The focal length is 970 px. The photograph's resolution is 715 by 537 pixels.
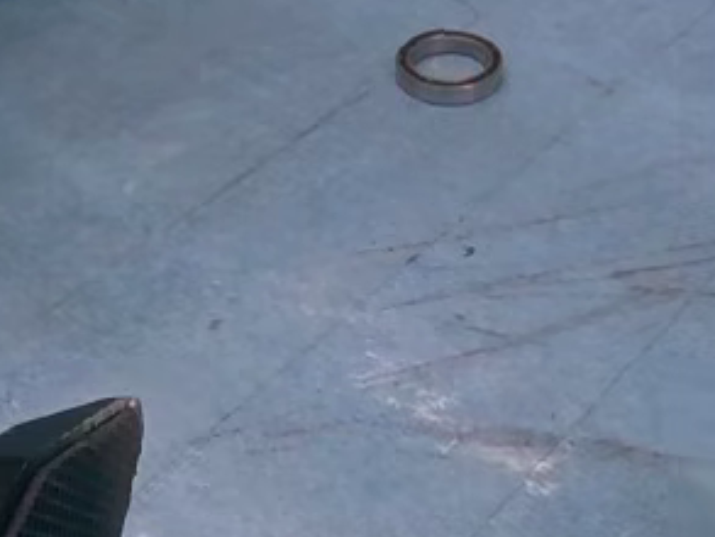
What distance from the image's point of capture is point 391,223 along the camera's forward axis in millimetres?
168

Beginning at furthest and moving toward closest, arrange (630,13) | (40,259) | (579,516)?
(630,13) → (40,259) → (579,516)

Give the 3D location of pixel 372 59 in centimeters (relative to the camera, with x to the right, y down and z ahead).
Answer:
(0.3, -4.3, 20.1)

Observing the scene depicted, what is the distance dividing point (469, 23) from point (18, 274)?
0.350 feet

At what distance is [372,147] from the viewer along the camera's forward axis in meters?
0.182

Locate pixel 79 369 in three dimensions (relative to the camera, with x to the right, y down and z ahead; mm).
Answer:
(-43, 16, 149)

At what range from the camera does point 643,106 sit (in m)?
0.185

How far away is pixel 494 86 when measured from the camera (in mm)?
190

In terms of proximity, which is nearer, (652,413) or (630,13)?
(652,413)

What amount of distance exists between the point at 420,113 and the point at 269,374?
0.220ft

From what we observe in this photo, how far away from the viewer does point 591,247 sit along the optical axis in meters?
0.161

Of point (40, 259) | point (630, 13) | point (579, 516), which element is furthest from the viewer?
point (630, 13)

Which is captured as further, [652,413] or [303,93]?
[303,93]

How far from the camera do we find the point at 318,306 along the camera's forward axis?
15.6cm

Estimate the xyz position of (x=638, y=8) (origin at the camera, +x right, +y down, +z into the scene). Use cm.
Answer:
(6.0, -5.5, 20.8)

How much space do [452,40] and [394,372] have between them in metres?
0.083

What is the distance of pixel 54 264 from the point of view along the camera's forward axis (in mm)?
166

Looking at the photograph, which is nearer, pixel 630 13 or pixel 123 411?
pixel 123 411

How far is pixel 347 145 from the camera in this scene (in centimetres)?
18.3

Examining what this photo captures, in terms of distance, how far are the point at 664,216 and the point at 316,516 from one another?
0.080 metres

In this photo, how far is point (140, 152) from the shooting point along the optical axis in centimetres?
18.5

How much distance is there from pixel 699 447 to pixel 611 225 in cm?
4.5

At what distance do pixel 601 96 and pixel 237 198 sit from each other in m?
0.073
